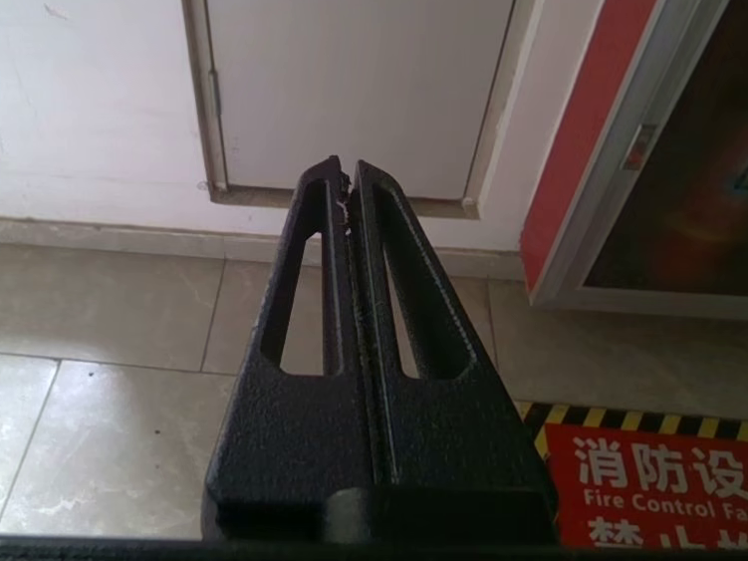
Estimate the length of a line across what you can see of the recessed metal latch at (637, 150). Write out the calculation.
Actual span ≈ 7.8 cm
Endpoints: (629, 171), (649, 124)
Span in the image = sqrt((649 - 629)^2 + (171 - 124)^2) = 51 px
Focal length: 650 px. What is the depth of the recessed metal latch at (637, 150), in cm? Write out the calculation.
Depth = focal length * actual span / span in the image = 650 * 7.8 / 51 = 99.4 cm
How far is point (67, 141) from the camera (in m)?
1.301
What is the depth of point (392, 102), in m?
1.191
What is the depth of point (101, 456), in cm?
119.1
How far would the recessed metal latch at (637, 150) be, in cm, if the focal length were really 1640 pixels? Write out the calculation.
Depth = focal length * actual span / span in the image = 1640 * 7.8 / 51 = 250.8 cm
